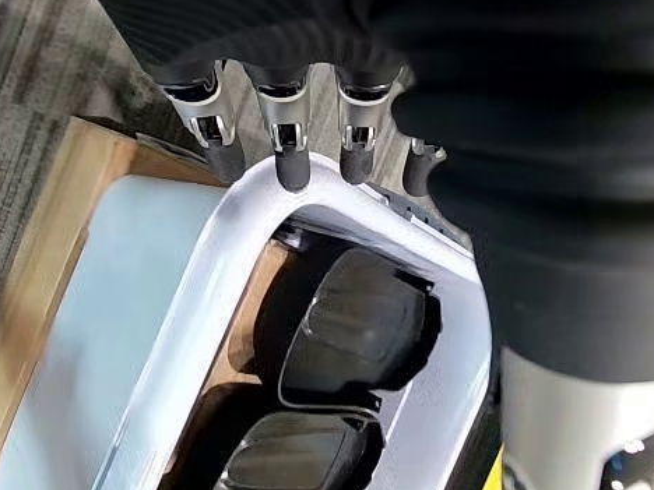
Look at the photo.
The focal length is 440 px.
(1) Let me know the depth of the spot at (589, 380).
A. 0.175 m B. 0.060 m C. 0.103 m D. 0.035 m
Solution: B
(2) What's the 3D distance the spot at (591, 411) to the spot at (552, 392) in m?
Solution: 0.005 m
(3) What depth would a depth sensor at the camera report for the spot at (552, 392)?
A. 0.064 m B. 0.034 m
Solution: A
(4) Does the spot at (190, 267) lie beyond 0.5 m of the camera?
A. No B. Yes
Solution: A
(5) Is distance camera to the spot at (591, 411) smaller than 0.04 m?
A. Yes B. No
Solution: B
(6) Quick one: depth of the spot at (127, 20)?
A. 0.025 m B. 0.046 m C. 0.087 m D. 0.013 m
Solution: C
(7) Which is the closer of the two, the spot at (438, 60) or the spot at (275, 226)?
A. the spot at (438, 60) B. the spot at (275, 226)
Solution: A
